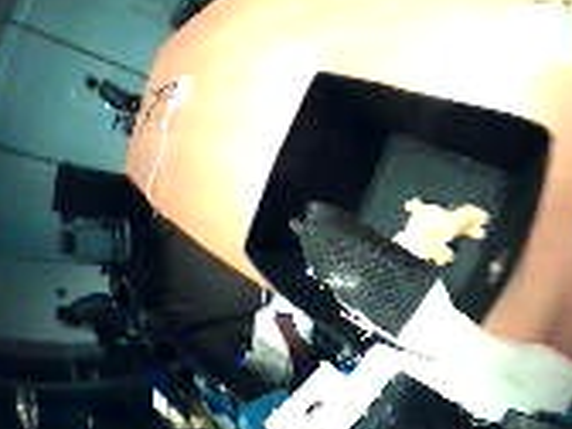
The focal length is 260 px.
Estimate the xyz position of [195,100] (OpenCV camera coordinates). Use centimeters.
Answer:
(-47.7, -54.8, 120.0)

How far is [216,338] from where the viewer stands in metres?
2.156

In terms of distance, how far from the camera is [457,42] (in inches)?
15.37

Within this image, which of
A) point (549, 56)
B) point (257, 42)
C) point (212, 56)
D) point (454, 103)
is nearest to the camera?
point (454, 103)

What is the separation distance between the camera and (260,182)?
800 millimetres

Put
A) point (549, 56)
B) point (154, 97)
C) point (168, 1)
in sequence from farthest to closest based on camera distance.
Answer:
1. point (168, 1)
2. point (154, 97)
3. point (549, 56)

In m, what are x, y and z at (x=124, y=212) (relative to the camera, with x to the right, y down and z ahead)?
(-2.082, 0.071, 3.131)

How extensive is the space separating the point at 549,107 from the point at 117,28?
20.971 feet

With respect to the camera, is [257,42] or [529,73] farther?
[257,42]

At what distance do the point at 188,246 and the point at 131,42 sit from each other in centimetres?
458.2

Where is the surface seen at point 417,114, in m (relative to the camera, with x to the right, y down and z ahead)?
(0.167, -0.125, 0.281)

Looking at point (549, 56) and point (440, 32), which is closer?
point (549, 56)

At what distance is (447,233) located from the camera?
0.374m

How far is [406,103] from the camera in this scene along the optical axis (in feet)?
0.840

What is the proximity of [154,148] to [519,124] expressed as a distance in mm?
1754

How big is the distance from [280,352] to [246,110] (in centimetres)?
112.5

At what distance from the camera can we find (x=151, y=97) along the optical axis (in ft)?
5.918

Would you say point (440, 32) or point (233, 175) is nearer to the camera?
point (440, 32)

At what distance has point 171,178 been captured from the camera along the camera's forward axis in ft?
4.202

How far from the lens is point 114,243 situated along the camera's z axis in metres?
2.950

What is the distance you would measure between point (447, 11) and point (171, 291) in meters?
3.492

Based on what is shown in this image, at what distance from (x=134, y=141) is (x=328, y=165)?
81.65 inches

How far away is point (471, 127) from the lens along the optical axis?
0.228 metres
